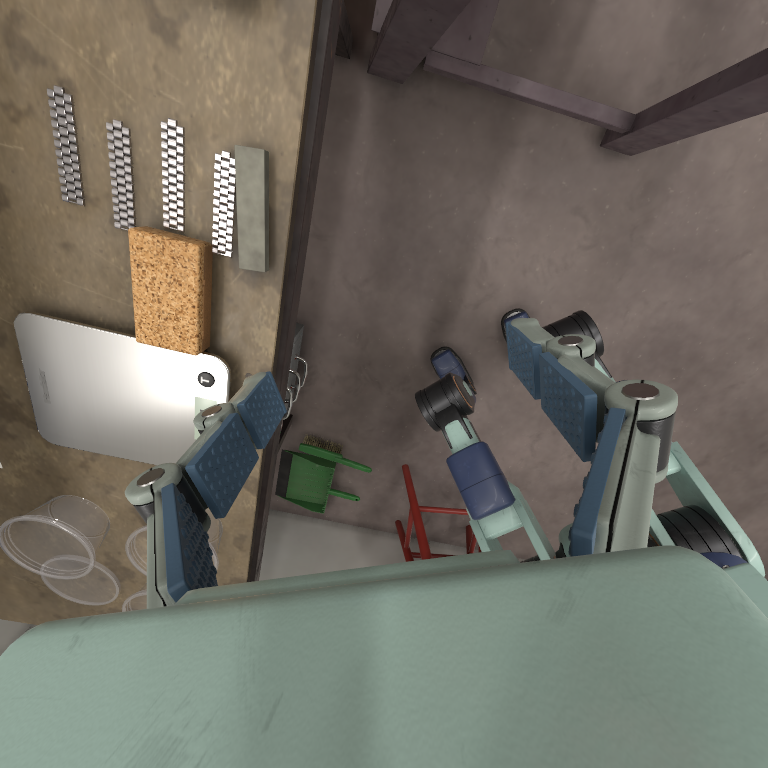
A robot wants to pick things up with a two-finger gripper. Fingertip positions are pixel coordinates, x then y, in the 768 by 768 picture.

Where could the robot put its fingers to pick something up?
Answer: [[229, 208], [281, 216]]

